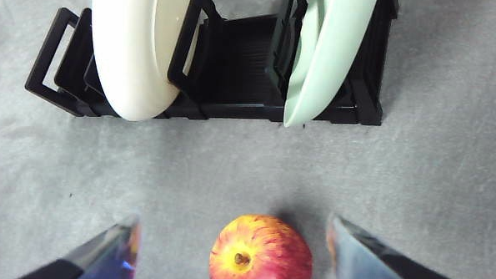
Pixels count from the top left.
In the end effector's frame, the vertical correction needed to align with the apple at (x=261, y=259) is 8.7cm down.
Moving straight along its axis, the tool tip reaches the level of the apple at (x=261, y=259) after 9.5cm.
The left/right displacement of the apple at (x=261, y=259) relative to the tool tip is 1.7cm right.
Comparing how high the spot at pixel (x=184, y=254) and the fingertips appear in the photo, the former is lower.
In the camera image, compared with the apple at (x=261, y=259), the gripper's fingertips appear higher.
